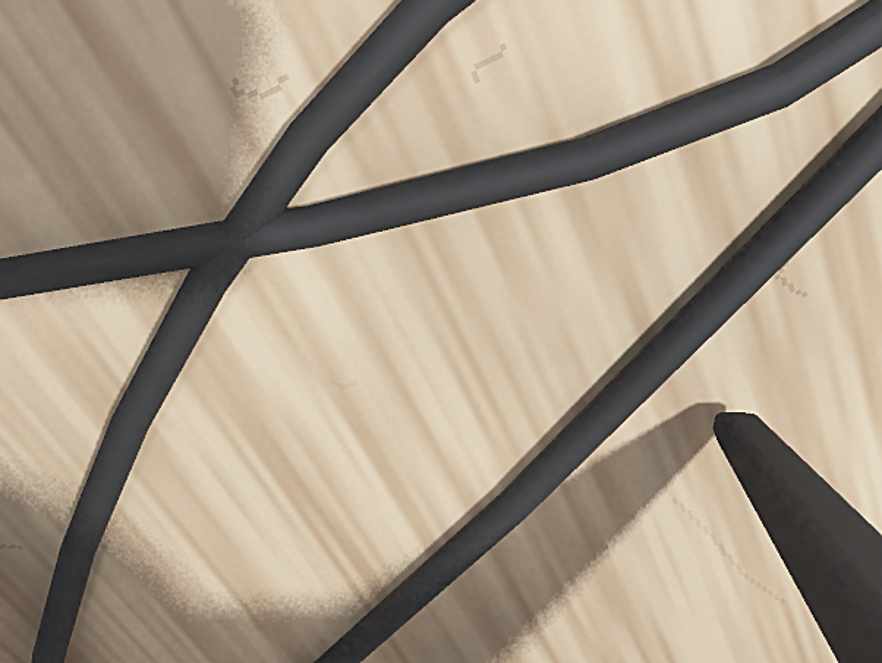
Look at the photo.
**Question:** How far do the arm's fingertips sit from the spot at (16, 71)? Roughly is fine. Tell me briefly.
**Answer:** Approximately 2 in.

